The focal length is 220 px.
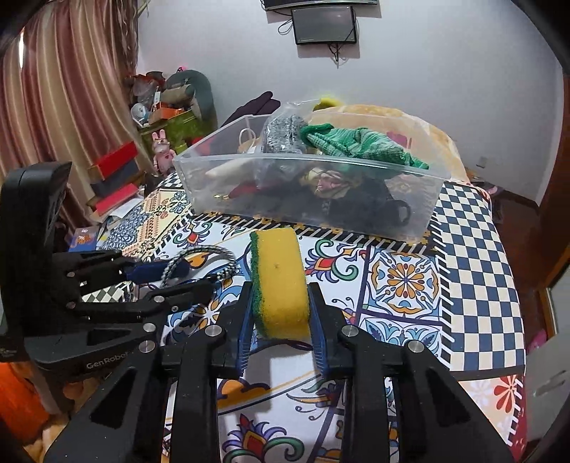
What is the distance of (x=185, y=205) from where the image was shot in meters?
0.29

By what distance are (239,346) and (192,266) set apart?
0.476 ft

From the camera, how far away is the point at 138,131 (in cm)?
140.4

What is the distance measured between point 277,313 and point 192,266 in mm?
127

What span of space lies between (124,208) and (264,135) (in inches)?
32.55

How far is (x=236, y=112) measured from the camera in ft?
3.13

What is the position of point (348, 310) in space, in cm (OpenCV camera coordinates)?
(4.9, 5.1, 14.2)

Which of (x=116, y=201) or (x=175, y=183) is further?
(x=116, y=201)

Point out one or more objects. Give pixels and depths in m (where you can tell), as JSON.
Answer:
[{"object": "patterned tablecloth", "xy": [473, 256]}, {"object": "yellow-and-green sponge", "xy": [280, 285], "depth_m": 0.111}]

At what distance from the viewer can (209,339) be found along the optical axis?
0.07 meters

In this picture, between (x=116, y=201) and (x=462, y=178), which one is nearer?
(x=462, y=178)

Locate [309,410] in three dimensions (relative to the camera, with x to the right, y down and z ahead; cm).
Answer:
(1.8, 10.0, 9.7)

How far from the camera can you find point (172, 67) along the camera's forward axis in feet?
4.49

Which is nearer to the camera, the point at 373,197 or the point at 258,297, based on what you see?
the point at 258,297

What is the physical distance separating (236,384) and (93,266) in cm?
13.8

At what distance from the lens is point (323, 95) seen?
1296mm

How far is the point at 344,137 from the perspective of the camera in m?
0.19

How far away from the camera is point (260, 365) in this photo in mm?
124
